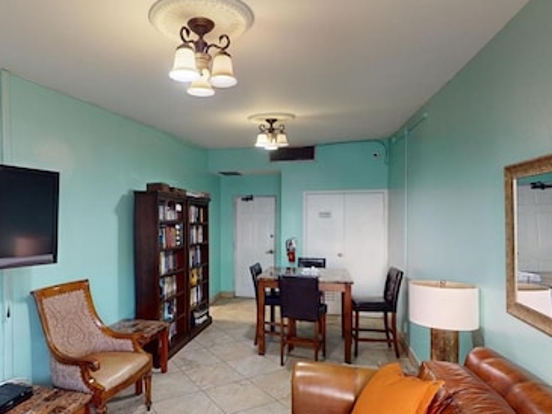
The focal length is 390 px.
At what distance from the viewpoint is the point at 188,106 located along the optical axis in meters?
3.63

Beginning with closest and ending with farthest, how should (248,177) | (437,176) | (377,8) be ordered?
1. (377,8)
2. (437,176)
3. (248,177)

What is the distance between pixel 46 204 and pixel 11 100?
812mm

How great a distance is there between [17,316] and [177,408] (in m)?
1.39

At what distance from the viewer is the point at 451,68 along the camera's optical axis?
112 inches

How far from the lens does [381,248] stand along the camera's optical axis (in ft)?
19.0

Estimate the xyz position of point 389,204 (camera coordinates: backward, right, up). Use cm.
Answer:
(-570, 154, 2)

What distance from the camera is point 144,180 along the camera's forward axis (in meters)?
4.30

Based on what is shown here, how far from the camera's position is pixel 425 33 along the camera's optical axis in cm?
230

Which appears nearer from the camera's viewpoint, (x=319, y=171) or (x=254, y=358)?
(x=254, y=358)

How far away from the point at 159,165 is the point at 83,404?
9.88 feet

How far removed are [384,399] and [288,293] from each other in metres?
2.22

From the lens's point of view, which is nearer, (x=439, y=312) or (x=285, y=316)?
(x=439, y=312)

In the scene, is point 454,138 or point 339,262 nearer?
point 454,138

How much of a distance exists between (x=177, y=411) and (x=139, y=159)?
261 cm

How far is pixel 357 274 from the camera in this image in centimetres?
586

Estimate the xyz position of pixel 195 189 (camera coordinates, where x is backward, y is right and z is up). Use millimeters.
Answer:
(-5821, -1248, 258)

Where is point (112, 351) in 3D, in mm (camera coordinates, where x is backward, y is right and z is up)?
(-2882, -1293, -1137)

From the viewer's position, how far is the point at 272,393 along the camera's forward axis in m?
3.26

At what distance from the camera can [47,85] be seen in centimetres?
284

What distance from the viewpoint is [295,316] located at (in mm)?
3927

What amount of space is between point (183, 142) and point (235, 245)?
2.35m

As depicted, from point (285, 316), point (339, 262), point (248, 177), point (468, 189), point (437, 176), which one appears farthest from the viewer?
point (248, 177)
